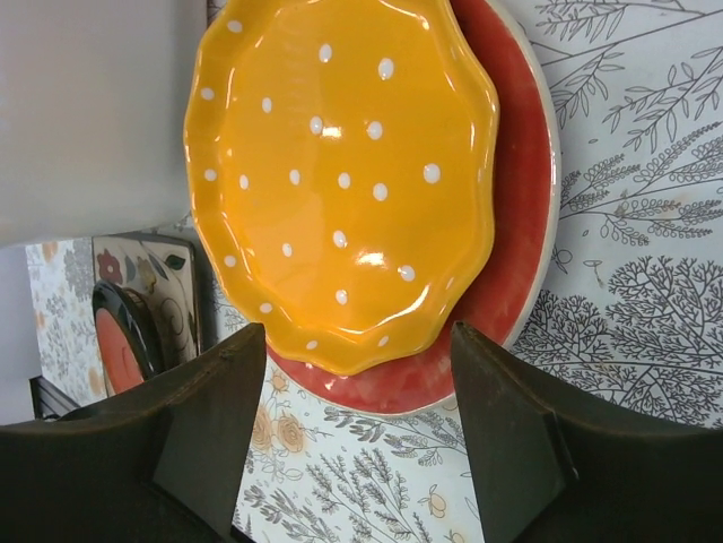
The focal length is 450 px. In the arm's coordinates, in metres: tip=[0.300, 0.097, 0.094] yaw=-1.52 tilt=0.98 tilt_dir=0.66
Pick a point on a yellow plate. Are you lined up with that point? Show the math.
Yellow plate: at (340, 135)
Spot straight below the gripper: (431, 312)
Error right in the image ≈ -0.051 m
Error up in the image ≈ 0.078 m
Image right, in the arm's axes = (cos(yaw), sin(yaw)) = (cos(-1.52), sin(-1.52)) = (0.051, -0.999)
Image up, in the arm's axes = (-sin(yaw), cos(yaw)) = (0.999, 0.051)
Move = error right × image right + error up × image up = -0.051 × (0.051, -0.999) + 0.078 × (0.999, 0.051) = (0.075, 0.055) m
Goal = tip + move = (0.300, 0.097) + (0.075, 0.055) = (0.375, 0.152) m
Distance to move = √(0.075² + 0.055²) = 0.093 m
Lined up (within 0.02 m)? 0.093 ≥ 0.02, so no
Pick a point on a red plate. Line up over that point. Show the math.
Red plate: at (404, 385)
Spot straight below the gripper: (431, 312)
Error right in the image ≈ -0.020 m
Error up in the image ≈ -0.039 m
Image right, in the arm's axes = (cos(yaw), sin(yaw)) = (cos(-1.52), sin(-1.52)) = (0.051, -0.999)
Image up, in the arm's axes = (-sin(yaw), cos(yaw)) = (0.999, 0.051)
Move = error right × image right + error up × image up = -0.020 × (0.051, -0.999) + (-0.039) × (0.999, 0.051) = (-0.040, 0.018) m
Goal = tip + move = (0.300, 0.097) + (-0.040, 0.018) = (0.260, 0.115) m
Distance to move = √((-0.040)² + 0.018²) = 0.044 m
Lined up before moving (within 0.02 m)? 0.044 ≥ 0.02, so no
